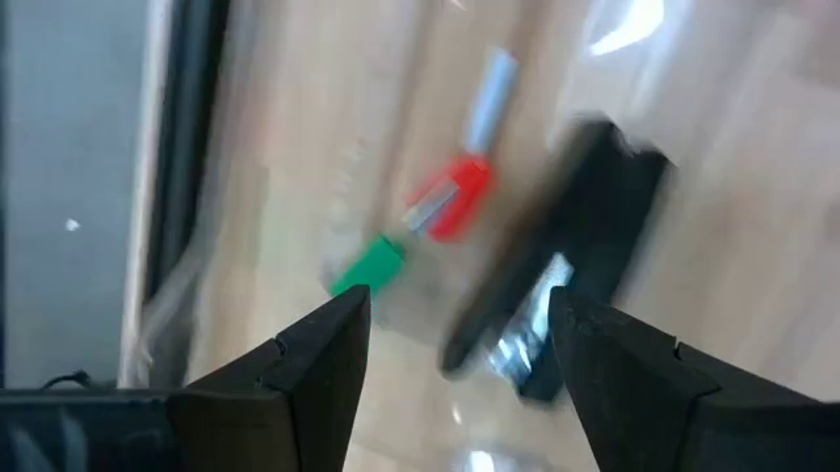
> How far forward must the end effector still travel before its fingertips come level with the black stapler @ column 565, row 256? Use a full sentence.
Projected onto the approach axis, the distance from the fingertips to the black stapler @ column 565, row 256 comes to 5.9 cm.
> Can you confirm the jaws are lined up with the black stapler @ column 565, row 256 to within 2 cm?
no
